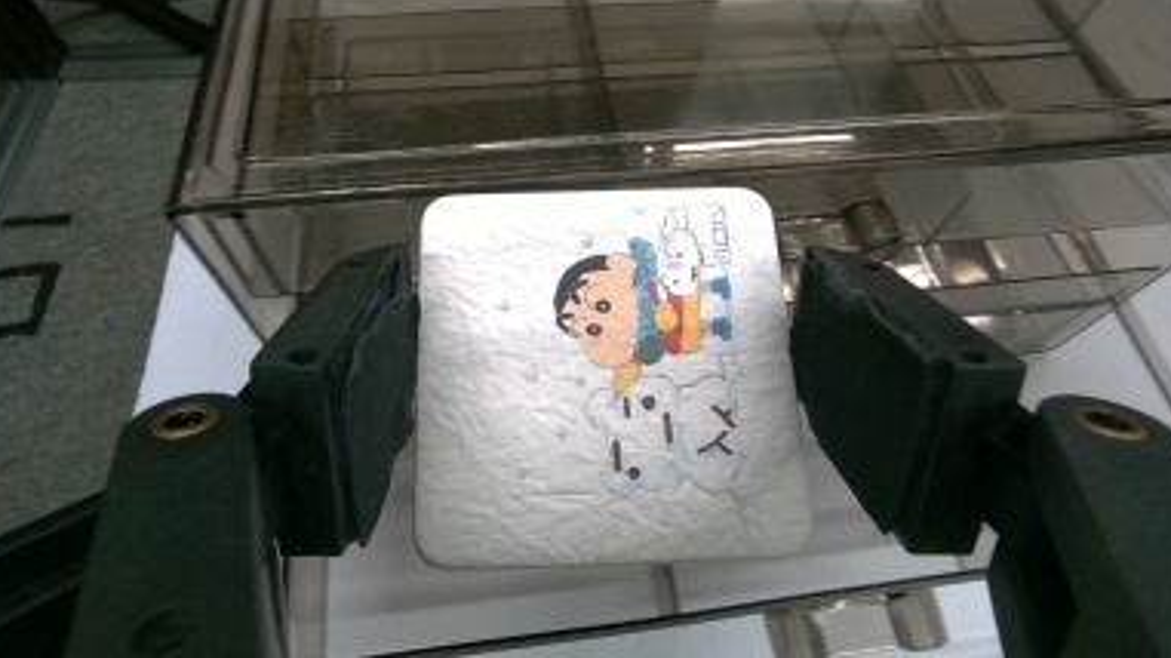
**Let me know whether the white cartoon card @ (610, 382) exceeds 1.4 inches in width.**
yes

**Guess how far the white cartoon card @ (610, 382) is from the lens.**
about 3.7 inches

